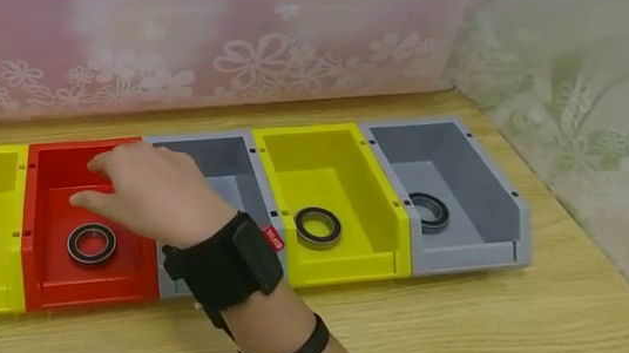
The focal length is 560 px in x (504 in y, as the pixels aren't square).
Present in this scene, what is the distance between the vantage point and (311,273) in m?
0.58

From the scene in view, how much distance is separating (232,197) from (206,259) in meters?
0.27

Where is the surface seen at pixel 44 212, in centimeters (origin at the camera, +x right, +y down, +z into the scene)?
(-28.6, 5.0, 57.8)

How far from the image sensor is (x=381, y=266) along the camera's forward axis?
612mm

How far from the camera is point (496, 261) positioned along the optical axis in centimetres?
65.8

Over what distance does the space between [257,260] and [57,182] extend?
0.30 meters

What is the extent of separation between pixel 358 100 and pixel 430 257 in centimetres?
28.6

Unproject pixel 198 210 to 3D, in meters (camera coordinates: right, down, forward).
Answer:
(-0.081, 0.028, 0.408)

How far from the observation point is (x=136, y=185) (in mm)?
412

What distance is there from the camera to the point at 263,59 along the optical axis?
2.207 feet

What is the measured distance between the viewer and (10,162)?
568 mm

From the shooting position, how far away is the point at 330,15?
0.64 meters

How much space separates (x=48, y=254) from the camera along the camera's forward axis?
22.15 inches

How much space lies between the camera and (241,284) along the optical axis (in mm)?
402

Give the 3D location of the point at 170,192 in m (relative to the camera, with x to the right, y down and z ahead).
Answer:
(-0.102, 0.015, 0.409)
